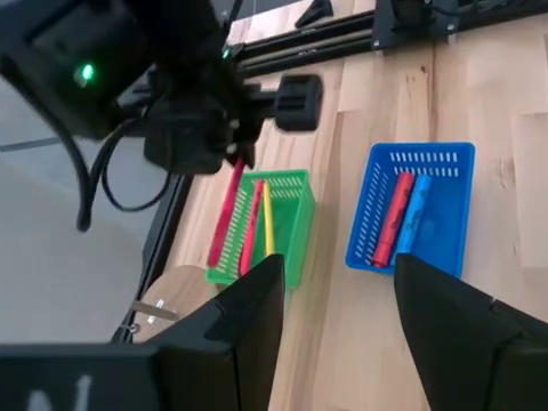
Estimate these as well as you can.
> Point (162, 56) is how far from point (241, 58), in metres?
I get 0.520 metres.
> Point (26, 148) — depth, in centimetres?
Estimated at 319.1 centimetres.
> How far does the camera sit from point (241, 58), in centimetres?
It's 73.4 centimetres away.
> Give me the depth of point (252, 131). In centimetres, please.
About 31.8 centimetres from the camera.
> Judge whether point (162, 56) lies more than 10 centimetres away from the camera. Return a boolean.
true
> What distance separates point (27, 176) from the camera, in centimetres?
Somewhere near 29.9 centimetres.
